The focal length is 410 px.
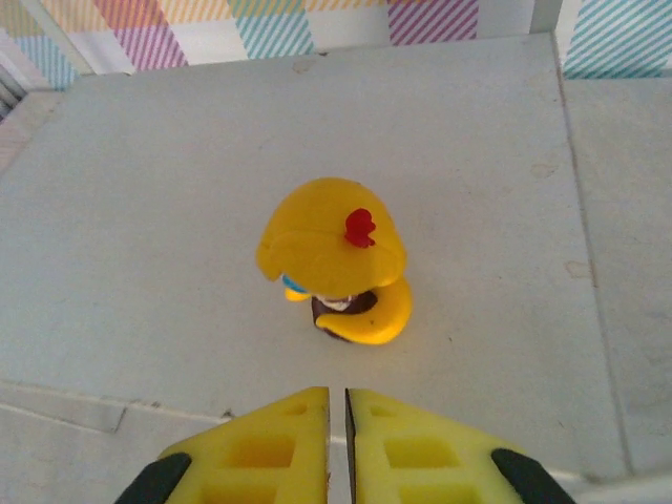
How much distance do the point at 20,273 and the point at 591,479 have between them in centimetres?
22.7

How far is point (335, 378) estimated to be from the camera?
0.130m

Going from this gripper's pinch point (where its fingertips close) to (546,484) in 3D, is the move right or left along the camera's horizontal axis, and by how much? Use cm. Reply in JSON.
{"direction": "right", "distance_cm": 2.7}

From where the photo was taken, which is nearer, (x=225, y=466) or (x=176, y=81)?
(x=225, y=466)

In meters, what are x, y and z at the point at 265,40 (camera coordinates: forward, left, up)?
(0.475, 0.076, 0.247)

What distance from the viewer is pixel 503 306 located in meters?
0.131

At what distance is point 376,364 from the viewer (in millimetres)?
130

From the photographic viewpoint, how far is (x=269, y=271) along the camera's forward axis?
0.353 feet

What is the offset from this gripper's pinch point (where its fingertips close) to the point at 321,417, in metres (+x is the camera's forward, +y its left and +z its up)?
(-0.017, 0.003, 0.005)

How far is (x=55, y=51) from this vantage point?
1.851 ft

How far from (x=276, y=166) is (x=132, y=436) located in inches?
9.51

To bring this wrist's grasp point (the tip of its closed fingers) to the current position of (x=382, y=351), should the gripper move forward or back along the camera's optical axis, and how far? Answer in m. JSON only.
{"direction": "forward", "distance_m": 0.039}

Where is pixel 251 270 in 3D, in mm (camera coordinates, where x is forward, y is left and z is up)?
(159, 31, -7)

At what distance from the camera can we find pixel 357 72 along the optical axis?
0.213m

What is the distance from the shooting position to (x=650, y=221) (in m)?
0.311

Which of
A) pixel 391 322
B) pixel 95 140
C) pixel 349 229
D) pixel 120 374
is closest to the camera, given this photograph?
pixel 349 229

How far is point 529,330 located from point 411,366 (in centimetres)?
3.8

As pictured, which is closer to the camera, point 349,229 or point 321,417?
point 321,417

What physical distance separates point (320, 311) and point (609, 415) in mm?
85

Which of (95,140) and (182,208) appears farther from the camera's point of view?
(95,140)

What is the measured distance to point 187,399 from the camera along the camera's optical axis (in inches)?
5.38

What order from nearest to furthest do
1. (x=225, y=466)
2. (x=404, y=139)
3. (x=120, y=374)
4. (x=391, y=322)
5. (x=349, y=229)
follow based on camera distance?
1. (x=225, y=466)
2. (x=349, y=229)
3. (x=391, y=322)
4. (x=120, y=374)
5. (x=404, y=139)

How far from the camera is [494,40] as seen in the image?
205 millimetres

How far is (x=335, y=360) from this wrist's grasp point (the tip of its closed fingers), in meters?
0.040

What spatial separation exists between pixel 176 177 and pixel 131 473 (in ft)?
0.726

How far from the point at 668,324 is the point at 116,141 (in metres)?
0.360

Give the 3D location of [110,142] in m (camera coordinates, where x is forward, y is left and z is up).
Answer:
(0.226, 0.121, 0.061)
